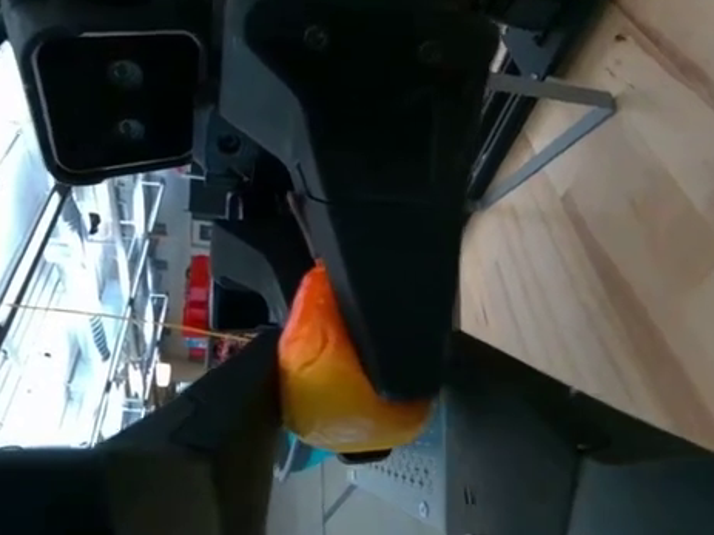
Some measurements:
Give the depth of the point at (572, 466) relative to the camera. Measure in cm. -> 6.1
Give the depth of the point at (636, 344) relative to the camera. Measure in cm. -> 37.2
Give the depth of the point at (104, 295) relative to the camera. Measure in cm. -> 485.9
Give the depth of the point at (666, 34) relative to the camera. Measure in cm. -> 37.7
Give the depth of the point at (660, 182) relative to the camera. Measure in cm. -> 36.8
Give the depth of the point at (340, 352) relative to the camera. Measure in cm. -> 8.7
